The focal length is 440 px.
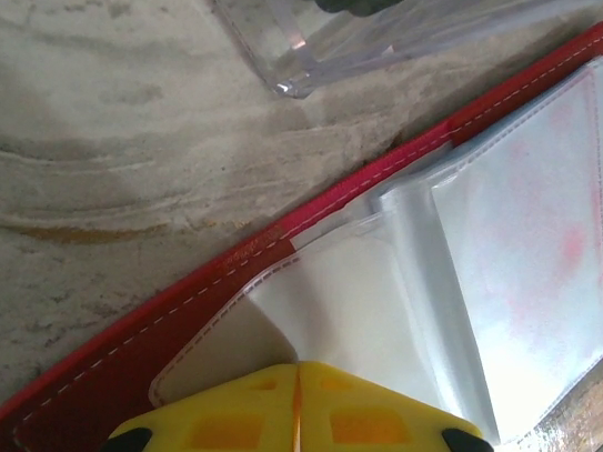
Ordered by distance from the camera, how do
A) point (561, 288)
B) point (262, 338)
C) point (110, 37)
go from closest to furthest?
point (110, 37), point (262, 338), point (561, 288)

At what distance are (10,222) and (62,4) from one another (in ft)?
0.105

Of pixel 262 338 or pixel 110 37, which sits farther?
pixel 262 338

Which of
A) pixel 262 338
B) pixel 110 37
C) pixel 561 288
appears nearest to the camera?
pixel 110 37

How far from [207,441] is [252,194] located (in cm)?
4.2

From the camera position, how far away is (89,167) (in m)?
0.066

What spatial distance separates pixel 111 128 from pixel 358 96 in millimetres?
46

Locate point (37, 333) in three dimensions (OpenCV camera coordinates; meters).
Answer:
(-0.043, 0.017, 0.069)

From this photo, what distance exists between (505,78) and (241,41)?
2.62 inches

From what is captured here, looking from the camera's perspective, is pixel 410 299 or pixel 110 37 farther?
pixel 410 299

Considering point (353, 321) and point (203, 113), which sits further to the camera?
point (353, 321)

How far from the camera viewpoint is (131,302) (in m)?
0.075

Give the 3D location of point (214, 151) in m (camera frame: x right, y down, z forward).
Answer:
(-0.015, -0.013, 0.075)

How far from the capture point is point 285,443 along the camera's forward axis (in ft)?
0.196

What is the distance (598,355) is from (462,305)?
74 mm

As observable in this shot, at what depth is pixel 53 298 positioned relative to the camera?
6.9 centimetres

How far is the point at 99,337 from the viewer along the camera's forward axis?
0.073 m

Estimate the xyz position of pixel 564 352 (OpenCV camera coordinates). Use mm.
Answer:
(78, 38, 131)

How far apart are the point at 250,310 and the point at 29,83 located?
53mm

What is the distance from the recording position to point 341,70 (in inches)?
3.23

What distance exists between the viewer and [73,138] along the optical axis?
64 millimetres

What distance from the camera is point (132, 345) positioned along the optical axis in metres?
0.076

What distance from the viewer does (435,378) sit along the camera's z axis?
0.373 feet
